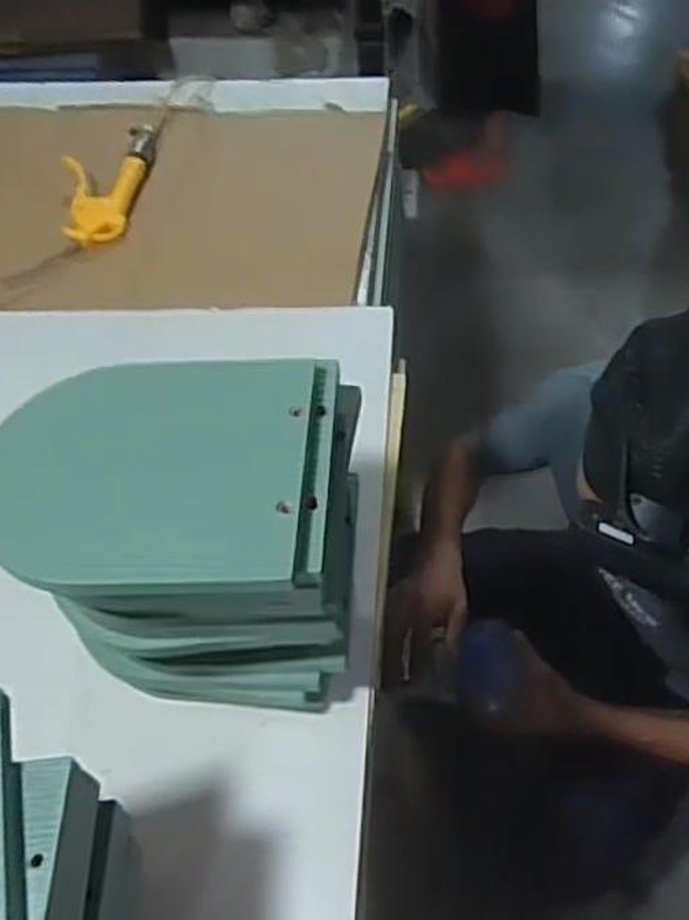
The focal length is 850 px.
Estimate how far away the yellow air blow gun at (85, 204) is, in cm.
91.1
